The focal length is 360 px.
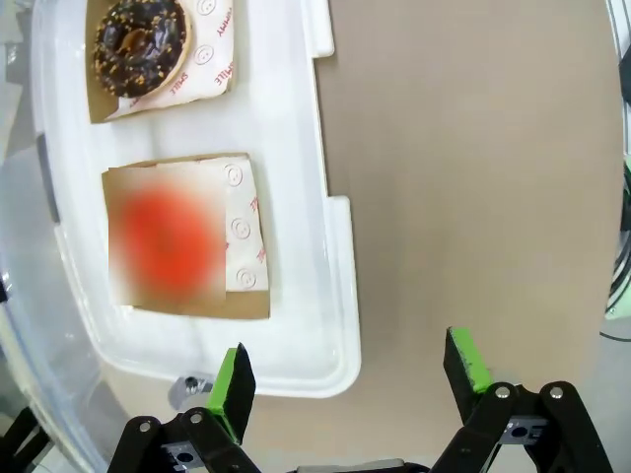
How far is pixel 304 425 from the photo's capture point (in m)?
0.36

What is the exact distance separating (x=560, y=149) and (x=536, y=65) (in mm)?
68

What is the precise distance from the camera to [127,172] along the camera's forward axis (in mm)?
265

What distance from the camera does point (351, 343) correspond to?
0.28 metres

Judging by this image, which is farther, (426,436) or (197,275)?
(426,436)

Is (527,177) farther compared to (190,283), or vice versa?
(190,283)

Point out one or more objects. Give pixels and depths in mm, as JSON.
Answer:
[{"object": "red donut", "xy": [162, 234], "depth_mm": 270}]

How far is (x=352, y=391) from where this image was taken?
0.33 meters

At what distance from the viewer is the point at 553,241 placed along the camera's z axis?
251mm

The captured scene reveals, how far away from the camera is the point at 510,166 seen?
0.789 feet

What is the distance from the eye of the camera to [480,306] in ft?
0.92

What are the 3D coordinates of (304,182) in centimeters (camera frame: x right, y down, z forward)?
(-0.8, -4.5, 26.8)

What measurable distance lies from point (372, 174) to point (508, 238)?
12.2 cm

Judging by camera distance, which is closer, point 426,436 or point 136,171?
point 136,171

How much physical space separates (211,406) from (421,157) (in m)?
0.22

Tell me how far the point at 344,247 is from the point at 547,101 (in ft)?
0.65

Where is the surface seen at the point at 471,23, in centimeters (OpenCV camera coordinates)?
(11.6, -16.2, 21.2)

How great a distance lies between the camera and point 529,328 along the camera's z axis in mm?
278
